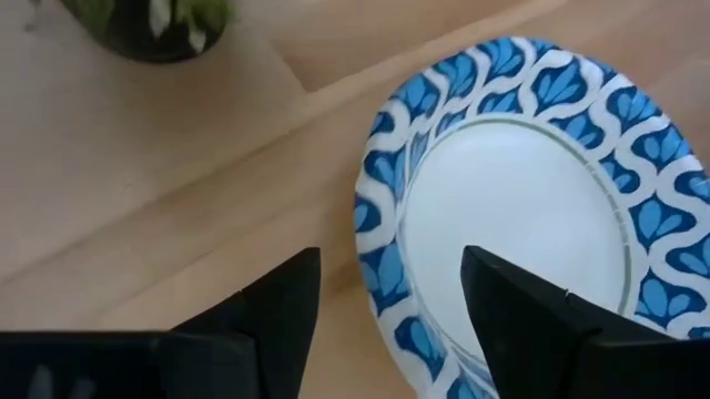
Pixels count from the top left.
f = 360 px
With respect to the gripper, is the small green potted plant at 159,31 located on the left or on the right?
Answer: left
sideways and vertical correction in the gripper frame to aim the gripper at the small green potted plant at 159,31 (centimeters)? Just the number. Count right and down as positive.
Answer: [-9.4, -7.2]
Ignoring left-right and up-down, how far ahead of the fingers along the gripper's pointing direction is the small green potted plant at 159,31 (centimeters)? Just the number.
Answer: 6.8
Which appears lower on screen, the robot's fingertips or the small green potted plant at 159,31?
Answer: the robot's fingertips
